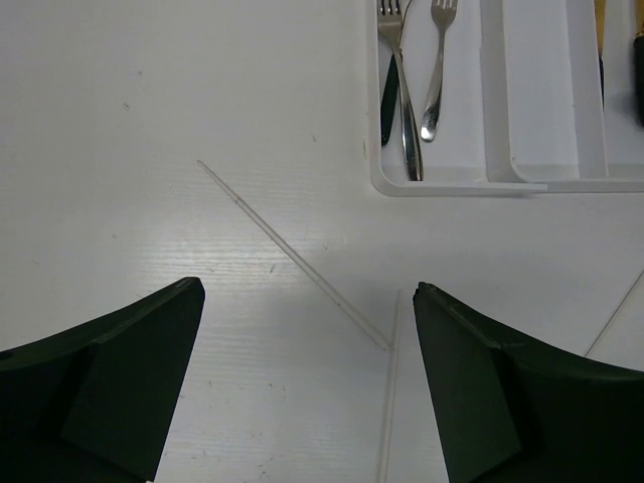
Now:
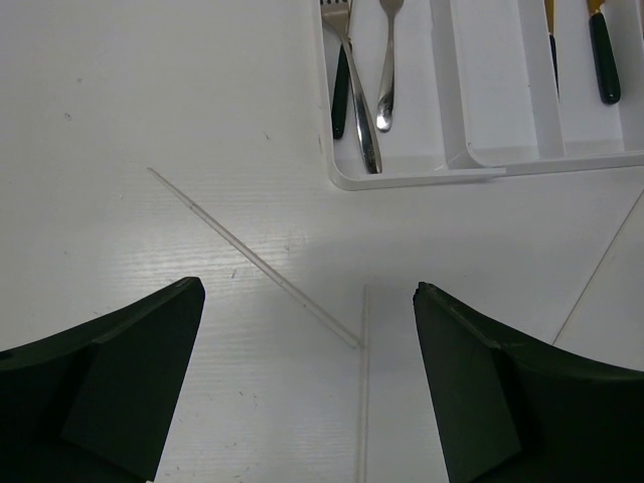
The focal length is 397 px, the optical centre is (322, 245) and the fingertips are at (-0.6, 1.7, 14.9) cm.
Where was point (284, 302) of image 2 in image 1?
[319, 299]
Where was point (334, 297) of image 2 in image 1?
[368, 298]
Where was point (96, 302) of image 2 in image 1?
[137, 286]
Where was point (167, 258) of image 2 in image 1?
[209, 248]
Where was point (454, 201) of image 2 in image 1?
[491, 214]
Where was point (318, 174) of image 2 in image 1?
[361, 178]
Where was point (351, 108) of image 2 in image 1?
[398, 116]
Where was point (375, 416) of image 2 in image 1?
[400, 417]
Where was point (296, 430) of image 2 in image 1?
[321, 425]
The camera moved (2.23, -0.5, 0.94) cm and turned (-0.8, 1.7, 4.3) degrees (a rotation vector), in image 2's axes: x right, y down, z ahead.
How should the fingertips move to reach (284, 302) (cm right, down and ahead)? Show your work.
Match in image 1: (319, 299)
Lens distortion: small
With the camera's turn undone = (319, 299) rotated by (0.8, -1.7, -4.3) degrees = (311, 294)
Parallax in x = 311 - 284 = 27 px
Pixels from centre = 311 - 322 = -11 px
Depth = (focal length · move right - pixels from centre · move ahead) / parallax = (397 · 2.23 - (-11) · 0.94) / 27 = (885.31 - (-10.34)) / 27 = 895.65 / 27 = 33.2 cm
Right of the camera = (x - centre x) · depth / focal length = (284 - 322) · 33.2 / 397 = -3.2 cm
Down from the camera = (y - centre y) · depth / focal length = (302 - 245) · 33.2 / 397 = 4.8 cm
Offset = (right, down, depth) - fingertips = (-3.2, 4.8, 33.2) - (-0.6, 1.7, 14.9) = (-2.6, 3.1, 18.3) cm
Would closing now pinch that exact spot? no
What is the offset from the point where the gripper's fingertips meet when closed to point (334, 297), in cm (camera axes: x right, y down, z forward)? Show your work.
Match in image 1: (368, 298)
Lens distortion: small
With the camera's turn undone = (368, 298) rotated by (0.8, -1.7, -4.3) degrees = (360, 289)
Parallax in x = 360 - 334 = 26 px
Pixels from centre = 360 - 322 = 38 px
Depth = (focal length · move right - pixels from centre · move ahead) / parallax = (397 · 2.23 - 38 · 0.94) / 26 = (885.31 - 35.72) / 26 = 849.59 / 26 = 32.7 cm
Right of the camera = (x - centre x) · depth / focal length = (334 - 322) · 32.7 / 397 = 1.0 cm
Down from the camera = (y - centre y) · depth / focal length = (297 - 245) · 32.7 / 397 = 4.3 cm
Offset = (right, down, depth) - fingertips = (1.0, 4.3, 32.7) - (-0.6, 1.7, 14.9) = (1.6, 2.6, 17.8) cm
Would closing now pinch that exact spot? no
